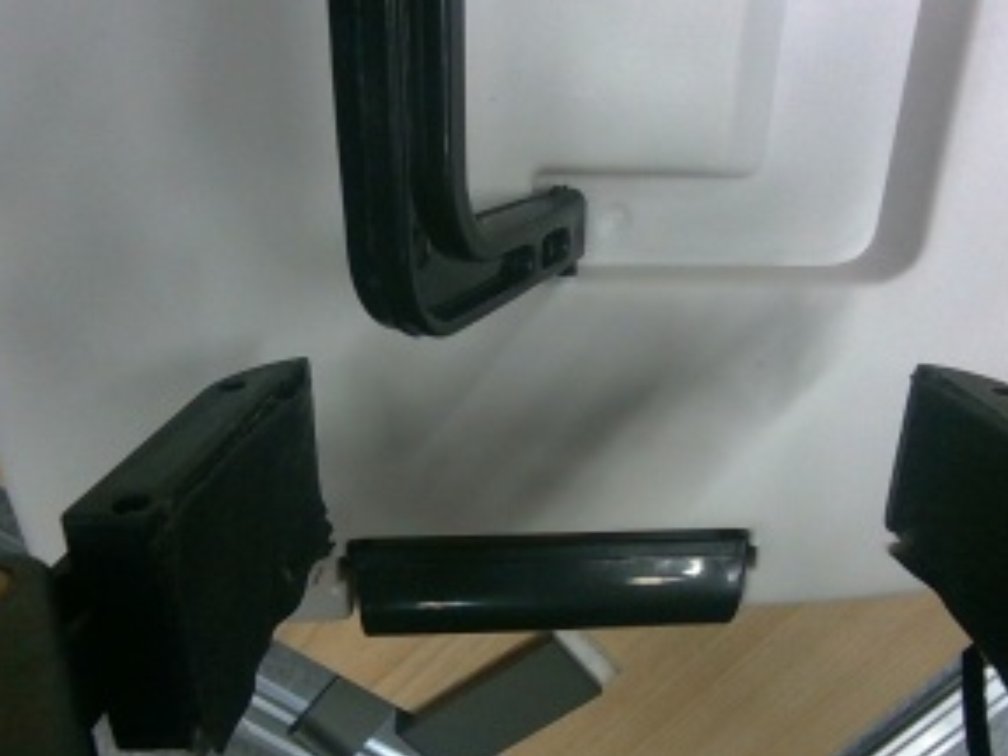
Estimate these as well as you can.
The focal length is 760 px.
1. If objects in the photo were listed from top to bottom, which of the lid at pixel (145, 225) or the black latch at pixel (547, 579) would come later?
the black latch
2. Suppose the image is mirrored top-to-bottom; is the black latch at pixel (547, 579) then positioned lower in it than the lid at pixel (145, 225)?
no
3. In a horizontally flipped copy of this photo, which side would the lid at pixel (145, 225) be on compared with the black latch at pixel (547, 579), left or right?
right
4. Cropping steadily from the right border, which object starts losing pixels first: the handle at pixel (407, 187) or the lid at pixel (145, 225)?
the handle
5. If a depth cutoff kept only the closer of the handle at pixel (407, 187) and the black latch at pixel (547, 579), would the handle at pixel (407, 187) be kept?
yes
